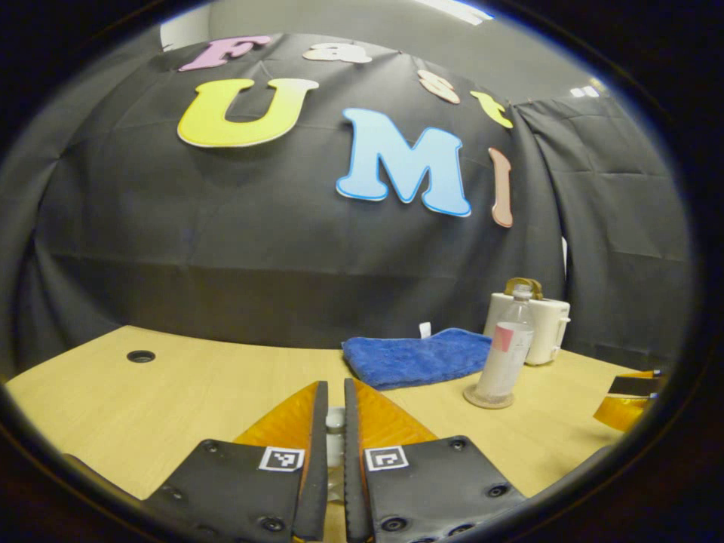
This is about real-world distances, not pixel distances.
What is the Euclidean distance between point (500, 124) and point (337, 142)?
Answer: approx. 76.9 cm
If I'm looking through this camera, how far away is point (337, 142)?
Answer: approx. 51.9 cm
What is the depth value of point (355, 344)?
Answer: approx. 46.6 cm
